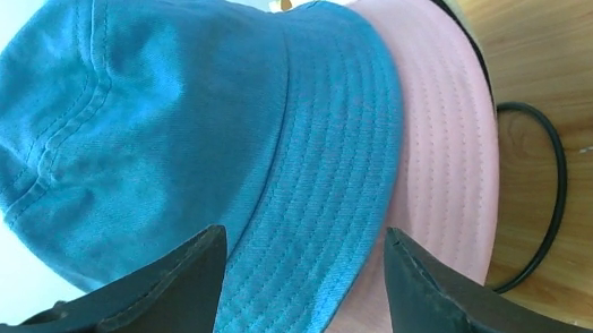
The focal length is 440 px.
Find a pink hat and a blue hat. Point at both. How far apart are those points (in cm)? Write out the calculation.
Pink hat: pixel (443, 205), depth ≈ 18.3 cm
Blue hat: pixel (146, 116), depth ≈ 16.9 cm
Offset across the image ≈ 12.3 cm
Depth offset = 18.3 − 16.9 = 1.4 cm
Total distance = √(offset across the image² + depth offset²) = √(12.3² + 1.4²) = 12.4 cm
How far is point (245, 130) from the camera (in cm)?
18.4
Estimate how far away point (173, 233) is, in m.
0.180
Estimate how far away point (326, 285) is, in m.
0.184
